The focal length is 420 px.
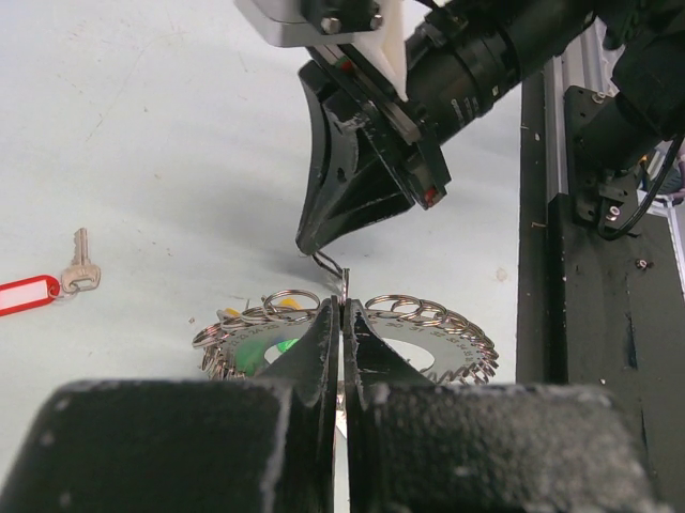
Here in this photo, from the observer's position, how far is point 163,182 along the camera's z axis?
35.0 cm

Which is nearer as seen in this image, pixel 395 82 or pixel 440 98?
pixel 395 82

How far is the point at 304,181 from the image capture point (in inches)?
14.77

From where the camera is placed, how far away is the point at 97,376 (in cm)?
27.4

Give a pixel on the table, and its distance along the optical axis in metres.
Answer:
(139, 192), 0.341 metres

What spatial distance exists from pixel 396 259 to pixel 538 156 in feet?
0.77

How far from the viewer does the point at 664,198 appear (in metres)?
0.45

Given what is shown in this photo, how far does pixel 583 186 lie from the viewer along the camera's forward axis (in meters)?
0.42

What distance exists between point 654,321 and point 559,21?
293mm

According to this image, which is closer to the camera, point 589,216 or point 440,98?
point 440,98

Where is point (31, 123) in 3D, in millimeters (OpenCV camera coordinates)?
(-269, -116, 353)

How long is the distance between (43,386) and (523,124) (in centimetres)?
51.6

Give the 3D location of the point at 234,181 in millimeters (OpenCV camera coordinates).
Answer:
(-97, -68, 363)

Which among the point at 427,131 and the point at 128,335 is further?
the point at 128,335

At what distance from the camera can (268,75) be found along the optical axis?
16.85 inches

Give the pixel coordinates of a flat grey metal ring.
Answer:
[434,335]

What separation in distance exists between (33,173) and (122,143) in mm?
71

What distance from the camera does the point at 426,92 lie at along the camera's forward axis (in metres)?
0.21

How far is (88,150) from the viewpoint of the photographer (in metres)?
0.35
